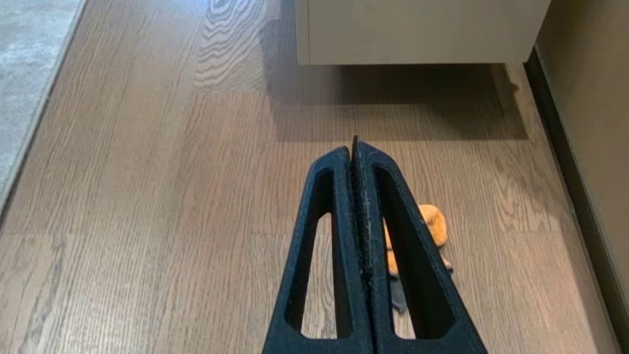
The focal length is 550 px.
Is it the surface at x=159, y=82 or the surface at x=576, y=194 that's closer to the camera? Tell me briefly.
Should be the surface at x=576, y=194.
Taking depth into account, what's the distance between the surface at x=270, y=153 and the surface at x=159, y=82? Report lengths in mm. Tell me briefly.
Roughly 285 millimetres.
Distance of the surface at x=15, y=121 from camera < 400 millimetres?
no
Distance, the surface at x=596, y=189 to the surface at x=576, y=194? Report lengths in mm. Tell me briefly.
Roughly 56 millimetres.
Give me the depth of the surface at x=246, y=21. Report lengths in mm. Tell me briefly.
1170 millimetres, roughly.
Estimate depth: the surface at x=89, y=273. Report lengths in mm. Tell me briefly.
Roughly 806 millimetres.
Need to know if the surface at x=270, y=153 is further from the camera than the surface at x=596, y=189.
yes
